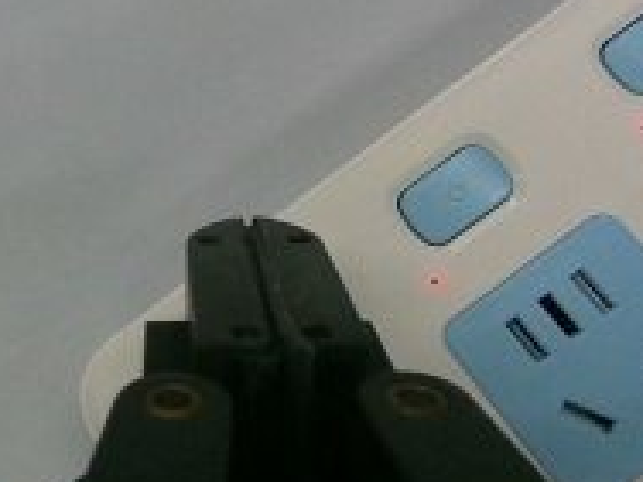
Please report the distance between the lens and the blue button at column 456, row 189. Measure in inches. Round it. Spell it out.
five inches
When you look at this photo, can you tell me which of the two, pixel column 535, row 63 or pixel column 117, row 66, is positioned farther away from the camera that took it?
pixel column 117, row 66
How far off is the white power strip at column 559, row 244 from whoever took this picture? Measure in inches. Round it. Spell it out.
five inches
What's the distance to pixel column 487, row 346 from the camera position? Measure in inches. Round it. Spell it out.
five inches
